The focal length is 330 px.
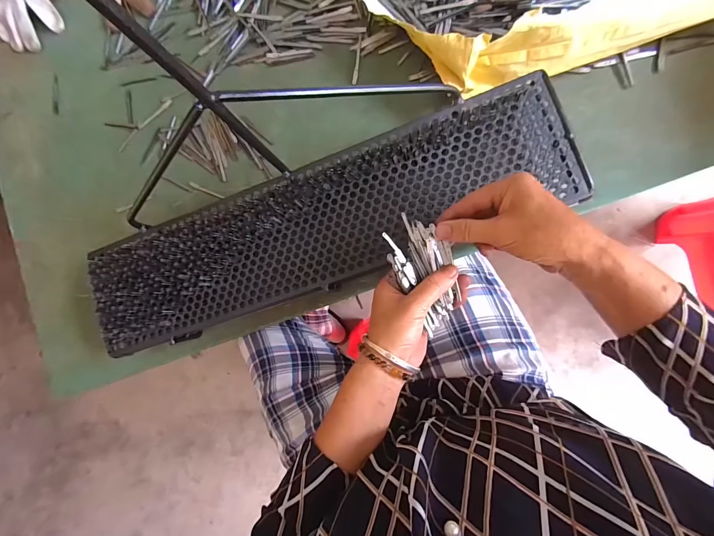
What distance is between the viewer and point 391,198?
370 mm

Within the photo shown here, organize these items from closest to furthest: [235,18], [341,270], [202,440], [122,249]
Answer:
[341,270] < [122,249] < [235,18] < [202,440]

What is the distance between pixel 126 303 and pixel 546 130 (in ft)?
1.75

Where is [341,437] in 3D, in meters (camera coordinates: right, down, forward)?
(-0.014, 0.153, 0.295)

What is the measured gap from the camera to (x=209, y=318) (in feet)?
1.34

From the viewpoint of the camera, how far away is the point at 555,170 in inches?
13.51

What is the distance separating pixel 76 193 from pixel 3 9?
32.9 centimetres

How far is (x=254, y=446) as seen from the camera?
113.1 cm

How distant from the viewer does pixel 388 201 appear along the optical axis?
0.37m

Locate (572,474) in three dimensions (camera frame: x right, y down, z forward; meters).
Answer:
(0.142, 0.135, 0.215)

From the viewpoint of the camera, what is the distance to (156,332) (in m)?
0.42

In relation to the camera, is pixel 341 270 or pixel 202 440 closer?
pixel 341 270

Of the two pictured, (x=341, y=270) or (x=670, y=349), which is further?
(x=341, y=270)

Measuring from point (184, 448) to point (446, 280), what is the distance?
1.28 m

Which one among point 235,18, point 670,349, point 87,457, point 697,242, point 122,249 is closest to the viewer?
point 670,349

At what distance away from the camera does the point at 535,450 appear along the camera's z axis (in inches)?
9.41

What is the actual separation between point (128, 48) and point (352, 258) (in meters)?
0.51

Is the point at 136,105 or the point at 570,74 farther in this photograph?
the point at 136,105

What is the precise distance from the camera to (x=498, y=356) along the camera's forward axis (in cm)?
42.6

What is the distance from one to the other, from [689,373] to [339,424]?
28.0 centimetres

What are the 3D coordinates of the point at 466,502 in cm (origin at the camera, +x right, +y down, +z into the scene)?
(7.6, 16.1, 22.5)

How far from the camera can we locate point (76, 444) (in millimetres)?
1285

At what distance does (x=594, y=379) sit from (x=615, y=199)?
2.319 ft
